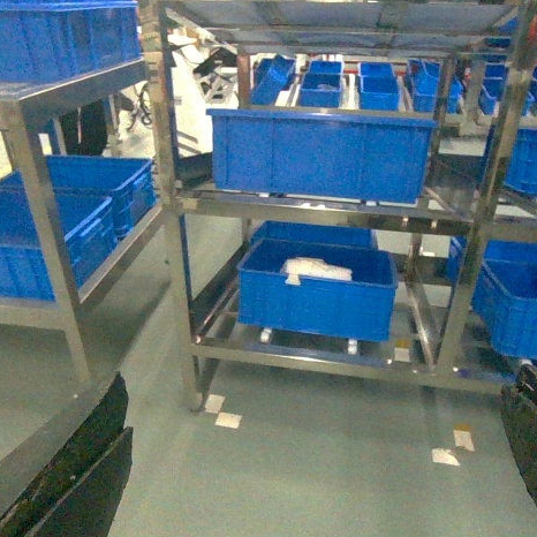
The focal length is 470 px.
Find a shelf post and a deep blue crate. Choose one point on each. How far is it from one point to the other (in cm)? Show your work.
Shelf post: pixel (535, 13), depth ~ 75.2 cm
Deep blue crate: pixel (353, 309), depth ~ 121.5 cm
Gap across the image ~ 56.2 cm
Depth gap = 121.5 - 75.2 = 46.3 cm
Total distance = sqrt(gap across the image**2 + depth gap**2) = sqrt(56.2**2 + 46.3**2) = 72.8 cm
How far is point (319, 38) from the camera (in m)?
1.15
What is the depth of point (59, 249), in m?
1.06
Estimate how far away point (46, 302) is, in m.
1.18
